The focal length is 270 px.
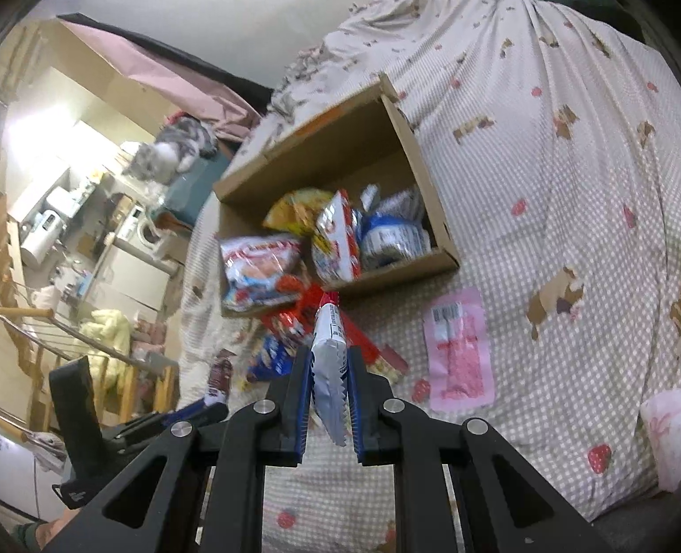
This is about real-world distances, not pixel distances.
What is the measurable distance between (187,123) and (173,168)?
210mm

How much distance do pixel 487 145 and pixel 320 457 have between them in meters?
0.425

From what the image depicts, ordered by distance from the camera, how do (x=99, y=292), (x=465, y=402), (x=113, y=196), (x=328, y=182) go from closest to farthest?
1. (x=465, y=402)
2. (x=328, y=182)
3. (x=99, y=292)
4. (x=113, y=196)

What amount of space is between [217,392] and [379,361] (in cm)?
15.9

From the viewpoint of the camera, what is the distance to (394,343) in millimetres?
263

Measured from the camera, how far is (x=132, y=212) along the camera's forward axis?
2.308 meters

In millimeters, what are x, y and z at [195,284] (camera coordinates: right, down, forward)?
(-326, 17, 554)

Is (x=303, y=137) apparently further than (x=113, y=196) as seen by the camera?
No

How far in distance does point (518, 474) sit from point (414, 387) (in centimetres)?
19.9

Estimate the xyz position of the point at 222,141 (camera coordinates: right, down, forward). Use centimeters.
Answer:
(-44.5, -52.5, 88.5)

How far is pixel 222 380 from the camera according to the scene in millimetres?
224

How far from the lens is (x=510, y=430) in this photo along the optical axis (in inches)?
6.21

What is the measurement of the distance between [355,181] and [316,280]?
147mm

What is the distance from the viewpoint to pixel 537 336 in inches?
7.00

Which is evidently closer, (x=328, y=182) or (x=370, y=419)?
(x=370, y=419)

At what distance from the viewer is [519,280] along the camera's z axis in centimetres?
20.9

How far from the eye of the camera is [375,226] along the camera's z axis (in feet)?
0.910

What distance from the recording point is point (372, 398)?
3.07 inches

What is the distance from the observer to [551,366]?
160 millimetres

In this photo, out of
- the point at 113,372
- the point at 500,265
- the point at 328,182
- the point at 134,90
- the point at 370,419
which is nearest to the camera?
the point at 370,419

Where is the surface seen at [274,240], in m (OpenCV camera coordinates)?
(-0.090, -0.050, 0.363)

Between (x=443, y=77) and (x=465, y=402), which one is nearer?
(x=465, y=402)

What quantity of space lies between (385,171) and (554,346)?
0.939ft
